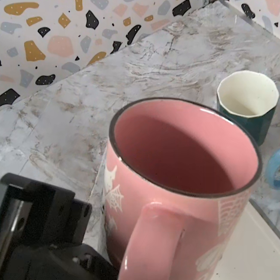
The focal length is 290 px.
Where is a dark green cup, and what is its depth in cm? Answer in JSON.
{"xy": [246, 102], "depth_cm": 45.8}
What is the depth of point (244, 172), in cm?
16.8
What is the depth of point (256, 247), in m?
0.399
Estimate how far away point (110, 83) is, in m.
0.631
